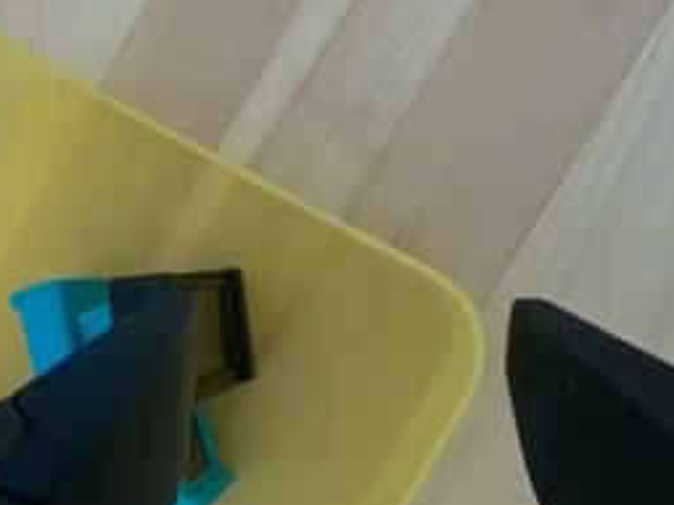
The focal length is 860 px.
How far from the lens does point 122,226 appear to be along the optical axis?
275mm

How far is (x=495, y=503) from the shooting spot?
0.253 meters

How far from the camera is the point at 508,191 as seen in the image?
0.250 m

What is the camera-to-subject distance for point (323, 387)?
262 mm

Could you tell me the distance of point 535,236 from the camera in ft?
0.817

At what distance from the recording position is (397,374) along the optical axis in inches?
10.14

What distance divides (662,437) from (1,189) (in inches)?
10.05

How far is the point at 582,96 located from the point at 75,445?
20.9 cm

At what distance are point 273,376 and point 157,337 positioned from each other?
6.95 inches

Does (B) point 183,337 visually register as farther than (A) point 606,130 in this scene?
No

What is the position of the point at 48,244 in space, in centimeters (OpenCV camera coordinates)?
(-9.6, -0.3, 28.0)

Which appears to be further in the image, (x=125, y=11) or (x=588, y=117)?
(x=125, y=11)

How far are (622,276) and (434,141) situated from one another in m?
0.064

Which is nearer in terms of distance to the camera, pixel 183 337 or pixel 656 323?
pixel 183 337

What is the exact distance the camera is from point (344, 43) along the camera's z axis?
10.20 inches

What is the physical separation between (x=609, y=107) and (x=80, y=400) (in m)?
0.204

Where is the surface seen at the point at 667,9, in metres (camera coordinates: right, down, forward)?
(0.092, -0.068, 0.241)

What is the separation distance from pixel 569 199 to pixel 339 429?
0.311ft

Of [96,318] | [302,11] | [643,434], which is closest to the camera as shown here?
[643,434]

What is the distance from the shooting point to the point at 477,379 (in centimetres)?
25.2

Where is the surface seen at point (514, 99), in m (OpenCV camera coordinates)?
(0.051, -0.045, 0.249)

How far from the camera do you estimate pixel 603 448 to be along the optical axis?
0.085 m

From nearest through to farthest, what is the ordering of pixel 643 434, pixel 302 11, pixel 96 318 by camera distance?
pixel 643 434, pixel 96 318, pixel 302 11
